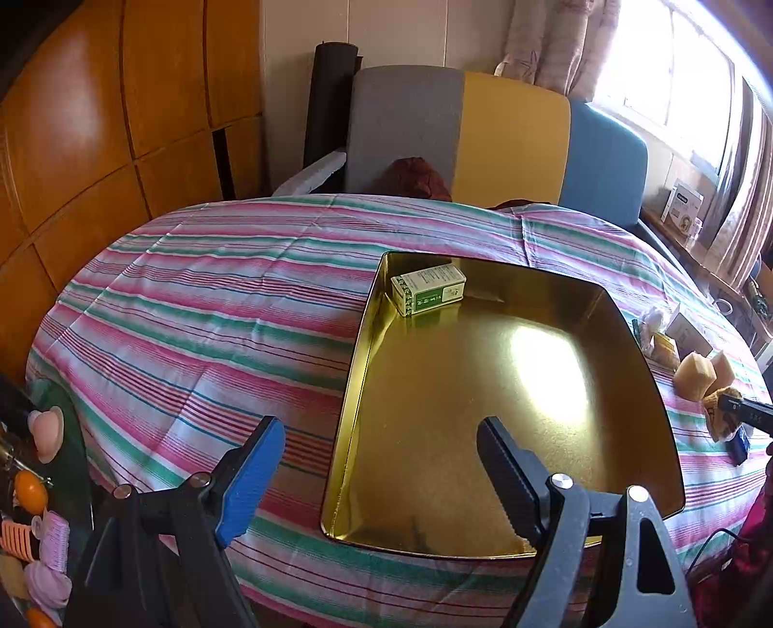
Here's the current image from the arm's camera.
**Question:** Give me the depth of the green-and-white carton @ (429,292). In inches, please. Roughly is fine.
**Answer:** 11 inches

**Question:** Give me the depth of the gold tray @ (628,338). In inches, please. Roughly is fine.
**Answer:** 9 inches

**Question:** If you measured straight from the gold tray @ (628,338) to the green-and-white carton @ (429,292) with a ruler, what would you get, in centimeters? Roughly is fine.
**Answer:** 22 centimeters

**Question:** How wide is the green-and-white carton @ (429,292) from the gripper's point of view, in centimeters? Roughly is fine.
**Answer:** 4 centimeters

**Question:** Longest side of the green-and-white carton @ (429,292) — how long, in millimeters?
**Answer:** 80 millimeters

